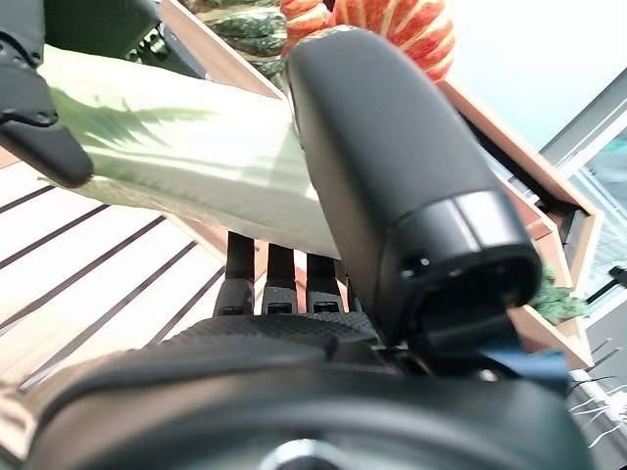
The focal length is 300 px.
Q: Measured from the camera, is the spot at (130,48) farther than the spot at (552,256)? (Y/N)
A: N
Q: Give me the direct distance from the spot at (572,282) to the spot at (14,395). Measure in inches.
A: The distance separating the spot at (572,282) and the spot at (14,395) is roughly 33.7 inches.
Q: i need the depth for the spot at (559,306)
Measure in inches.
A: The spot at (559,306) appears at a camera distance of 19.5 inches.
Q: Is the spot at (572,282) more in the foreground than the spot at (14,395)? (Y/N)
A: N
